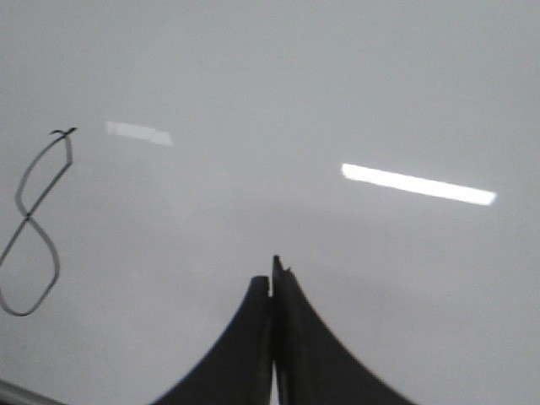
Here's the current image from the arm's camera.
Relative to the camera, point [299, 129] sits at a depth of 34.2 cm.
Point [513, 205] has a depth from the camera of 30.3 cm.
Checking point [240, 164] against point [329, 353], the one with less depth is point [329, 353].
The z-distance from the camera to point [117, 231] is 38.3 cm.
